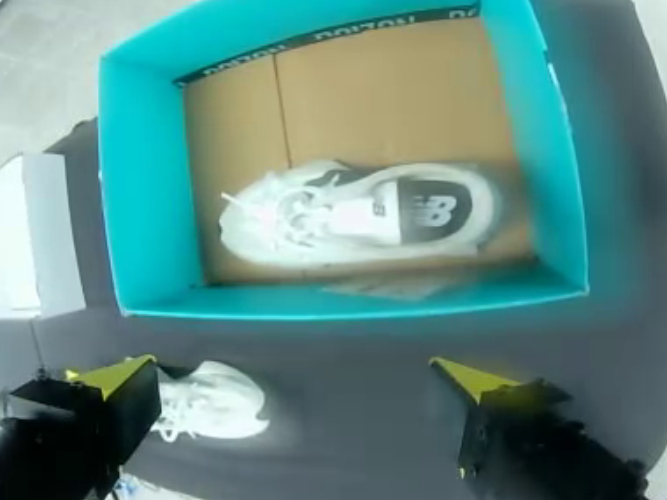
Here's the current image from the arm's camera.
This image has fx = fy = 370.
[request] Toward the white shoe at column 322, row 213: must the white box at column 37, row 227 shift left or right in the frame?
[reply] right
[request] Is the width of the white shoe greater than 100 mm?
[reply] no
[request] Look at the white box at column 37, row 227: is the boxed sneaker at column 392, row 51 to its left or its right in the photo?
[reply] right
[request] Which is it in the photo: is the boxed sneaker up or down from the white shoe?
[reply] up
[request] Which vertical direction in the image is the boxed sneaker from the white box at column 37, row 227? Answer up or down.
[reply] up
[request] Judging by depth from the camera, is the white shoe farther or closer than the white box at column 37, row 227?
[reply] closer
